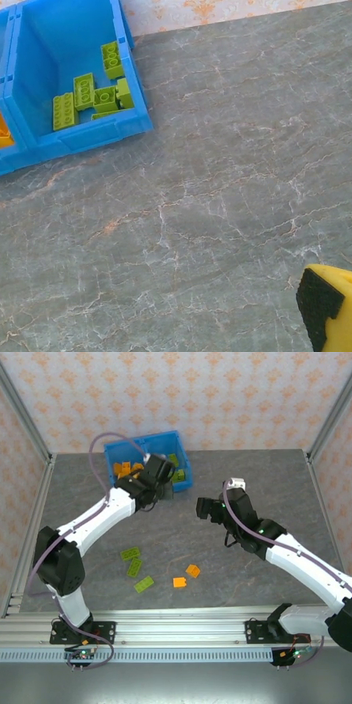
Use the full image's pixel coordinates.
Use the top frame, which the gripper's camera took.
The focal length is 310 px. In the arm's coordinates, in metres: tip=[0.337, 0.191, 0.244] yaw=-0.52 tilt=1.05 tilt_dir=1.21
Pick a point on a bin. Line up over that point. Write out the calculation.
Bin: pixel (77, 137)
Where the gripper would land: (213, 333)
Gap right in the picture ≈ -0.132 m
Gap up in the picture ≈ 0.209 m
Picture right, in the arm's axes = (cos(yaw), sin(yaw)) = (cos(-0.52), sin(-0.52)) = (0.868, -0.497)
Picture up, in the arm's axes = (-sin(yaw), cos(yaw)) = (0.497, 0.868)
Move = gap right · picture right + gap up · picture up = -0.132 · (0.868, -0.497) + 0.209 · (0.497, 0.868) = (-0.011, 0.247) m
Goal = tip + move = (0.337, 0.191) + (-0.011, 0.247) = (0.326, 0.438) m
Distance to move = √((-0.011)² + 0.247²) = 0.247 m
Lined up to begin with (within 0.02 m)? 0.247 ≥ 0.02, so no
